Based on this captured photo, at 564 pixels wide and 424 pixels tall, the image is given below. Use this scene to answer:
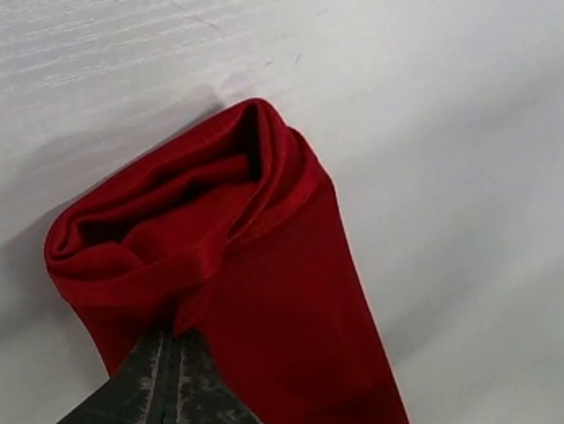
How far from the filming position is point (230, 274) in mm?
189

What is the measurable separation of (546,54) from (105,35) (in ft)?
0.568

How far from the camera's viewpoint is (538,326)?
30.9cm

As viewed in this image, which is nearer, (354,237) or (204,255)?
(204,255)

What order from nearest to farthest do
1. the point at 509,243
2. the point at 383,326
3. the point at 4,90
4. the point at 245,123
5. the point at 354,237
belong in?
the point at 4,90 < the point at 245,123 < the point at 354,237 < the point at 383,326 < the point at 509,243

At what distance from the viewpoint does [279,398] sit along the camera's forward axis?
21.3 cm

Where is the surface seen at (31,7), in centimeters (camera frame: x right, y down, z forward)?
(-5.6, -4.6, 14.0)

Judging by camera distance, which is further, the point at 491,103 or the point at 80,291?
the point at 491,103

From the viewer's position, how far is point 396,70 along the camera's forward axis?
211mm

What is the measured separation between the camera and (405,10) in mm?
207

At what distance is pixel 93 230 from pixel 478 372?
201mm

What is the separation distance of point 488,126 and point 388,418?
0.114 metres

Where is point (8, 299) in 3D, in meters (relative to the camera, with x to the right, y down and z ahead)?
(-0.069, 0.022, 0.153)

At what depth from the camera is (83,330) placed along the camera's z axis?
0.168 metres

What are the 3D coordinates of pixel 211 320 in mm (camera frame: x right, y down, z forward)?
(-22, 33, 191)

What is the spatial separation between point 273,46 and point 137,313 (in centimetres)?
8.3

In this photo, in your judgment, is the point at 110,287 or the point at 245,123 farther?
the point at 245,123

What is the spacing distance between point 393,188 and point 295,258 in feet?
0.154

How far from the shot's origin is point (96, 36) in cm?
15.1

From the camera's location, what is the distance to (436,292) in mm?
255

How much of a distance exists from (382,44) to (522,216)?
0.363 feet

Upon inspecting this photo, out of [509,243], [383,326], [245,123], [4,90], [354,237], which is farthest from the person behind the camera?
[509,243]

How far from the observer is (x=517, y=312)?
0.295 meters
